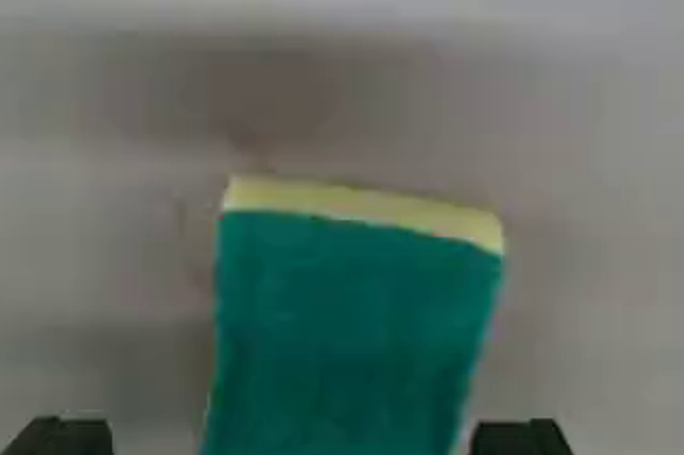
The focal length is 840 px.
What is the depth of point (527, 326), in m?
0.228
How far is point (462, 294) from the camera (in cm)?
19.1
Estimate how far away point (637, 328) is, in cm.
23.0
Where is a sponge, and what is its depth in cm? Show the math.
Location: (357, 296)
Endpoints: (216, 370), (462, 402)
Size in the image = √((462 - 216)² + (402 - 370)²) = 248 px
Physical size ≈ 5.9 cm
Distance from the camera = focal length × physical size / size in the image = 840 × 5.9 / 248 = 20.0 cm
